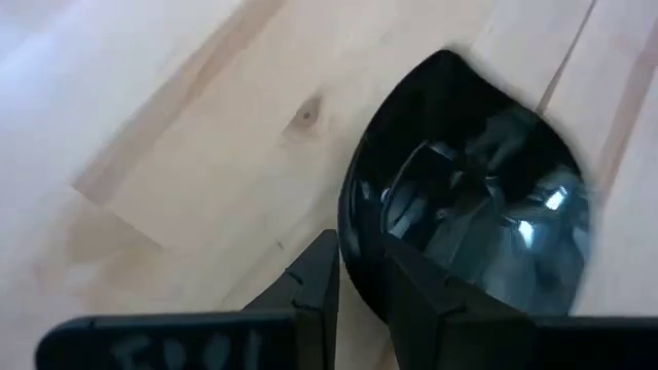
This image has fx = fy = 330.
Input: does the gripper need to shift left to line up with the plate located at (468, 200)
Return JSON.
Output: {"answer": false}
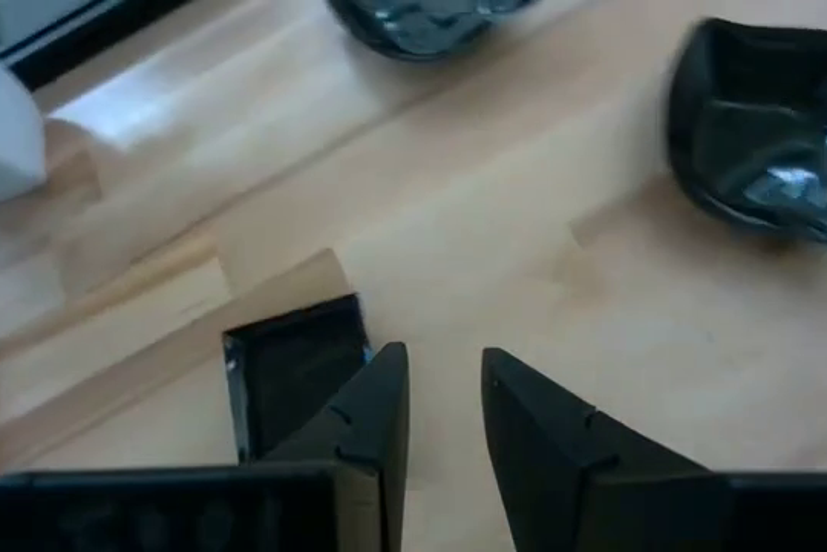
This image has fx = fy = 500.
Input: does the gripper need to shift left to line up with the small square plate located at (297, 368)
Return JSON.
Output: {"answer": true}
